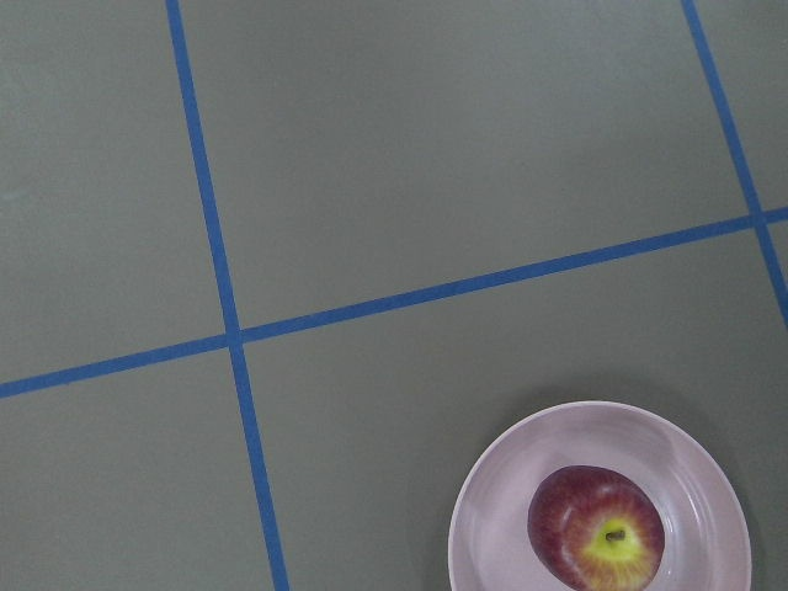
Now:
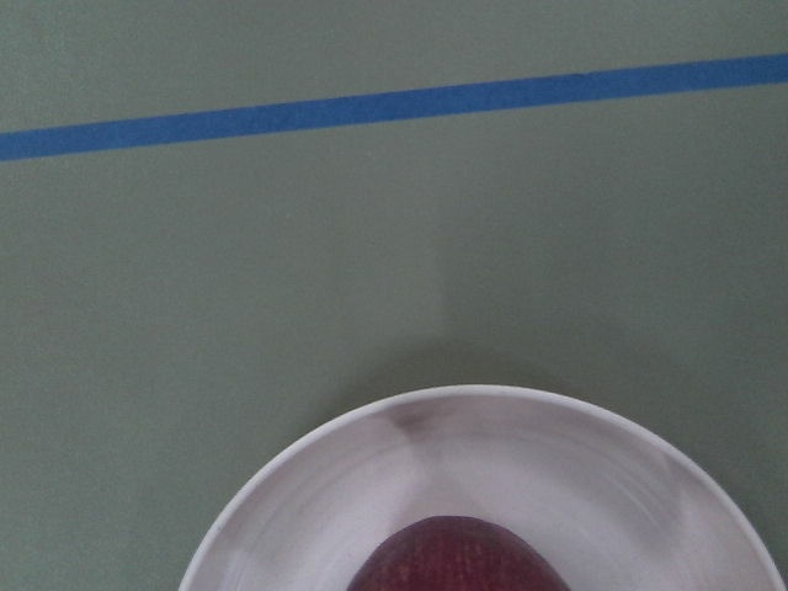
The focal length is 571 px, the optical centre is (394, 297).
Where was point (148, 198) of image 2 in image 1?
[390, 333]
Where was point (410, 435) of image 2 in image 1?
[541, 433]
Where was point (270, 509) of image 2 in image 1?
[479, 478]
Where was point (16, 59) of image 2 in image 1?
[316, 273]
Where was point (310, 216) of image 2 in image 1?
[472, 333]
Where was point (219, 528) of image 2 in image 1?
[462, 487]
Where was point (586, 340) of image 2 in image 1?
[614, 377]
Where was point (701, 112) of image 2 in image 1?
[649, 263]
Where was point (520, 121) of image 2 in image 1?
[565, 276]
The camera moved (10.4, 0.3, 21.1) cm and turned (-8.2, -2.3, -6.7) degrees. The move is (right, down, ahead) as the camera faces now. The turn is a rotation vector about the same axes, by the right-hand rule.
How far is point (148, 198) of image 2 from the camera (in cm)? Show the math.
In image 1: (390, 333)
Lens distortion: small
Without the rotation = (390, 333) rotated by (8.2, 2.3, 6.7) degrees = (414, 252)
Disparity in x = 414 - 148 = 266 px
Pixels from centre = 414 - 394 = 20 px
Depth = (focal length × move right - pixels from centre × move ahead) / disparity = (571 × 10.4 - 20 × 21.1) / 266 = (5938.4 - 422) / 266 = 5516.4 / 266 = 20.7 cm
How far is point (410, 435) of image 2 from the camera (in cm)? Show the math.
In image 1: (541, 433)
Lens distortion: small
Without the rotation = (541, 433) rotated by (8.2, 2.3, 6.7) degrees = (550, 367)
Disparity in x = 550 - 410 = 140 px
Pixels from centre = 550 - 394 = 156 px
Depth = (focal length × move right - pixels from centre × move ahead) / disparity = (571 × 10.4 - 156 × 21.1) / 140 = (5938.4 - 3291.6) / 140 = 2646.8 / 140 = 18.9 cm
